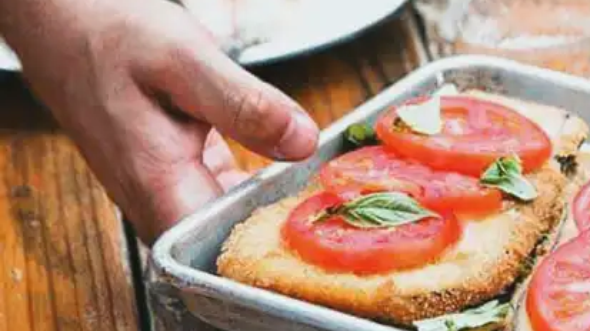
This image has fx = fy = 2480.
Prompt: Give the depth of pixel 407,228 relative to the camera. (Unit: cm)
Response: That's 89.0 centimetres.

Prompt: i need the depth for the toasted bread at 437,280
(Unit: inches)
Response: I'd say 34.2 inches.

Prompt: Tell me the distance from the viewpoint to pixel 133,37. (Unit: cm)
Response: The camera is 95.7 centimetres from pixel 133,37.

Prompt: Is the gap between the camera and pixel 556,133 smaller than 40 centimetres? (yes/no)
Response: No.

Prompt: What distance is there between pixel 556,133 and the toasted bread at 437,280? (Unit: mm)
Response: Roughly 127 millimetres in a straight line.

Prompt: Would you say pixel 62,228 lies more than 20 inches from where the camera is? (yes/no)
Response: Yes.

